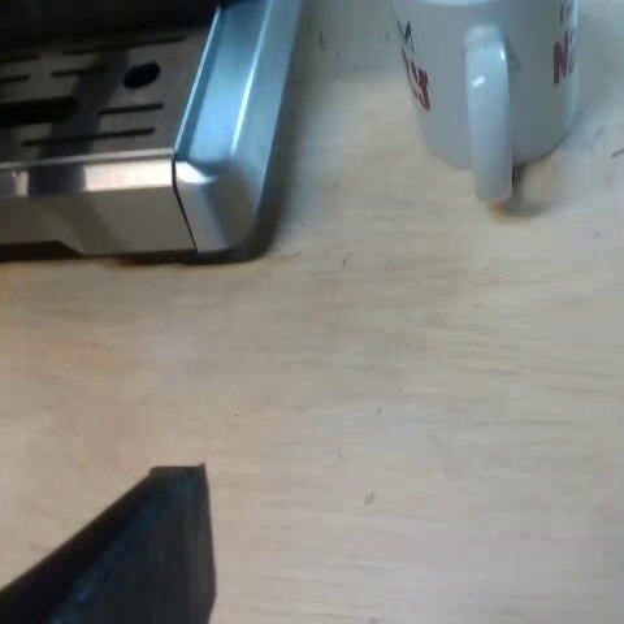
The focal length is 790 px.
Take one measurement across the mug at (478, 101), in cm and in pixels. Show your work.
True size ≈ 7.7 cm
Edge pixels: (415, 101), (577, 101)
Apparent size = 577 − 415 = 162 px
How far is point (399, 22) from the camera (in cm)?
33.9
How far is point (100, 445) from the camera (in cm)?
33.6
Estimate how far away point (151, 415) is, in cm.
34.0
